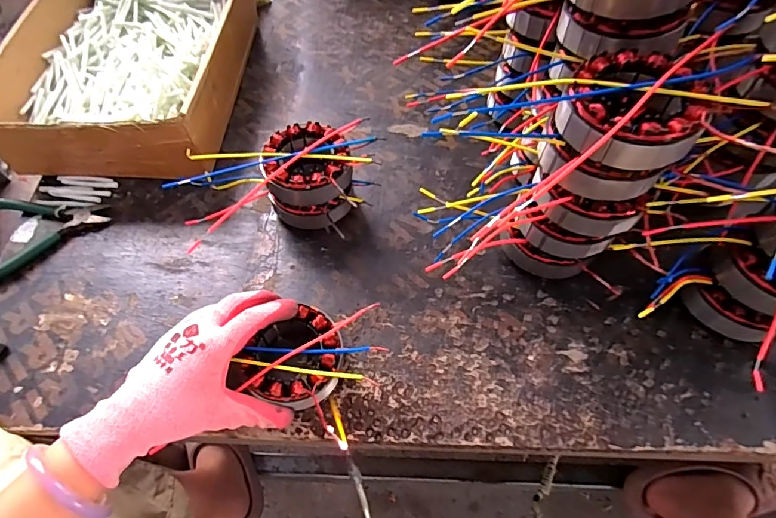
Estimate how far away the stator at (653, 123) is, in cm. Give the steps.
Endpoints: (553, 112), (705, 112)
Actual size ≈ 10.2 cm
Apparent size = 705 − 553 = 152 px
Focal length ≈ 450 px
Depth = focal length × actual size / apparent size = 450 × 10.2 / 152 = 30.2 cm
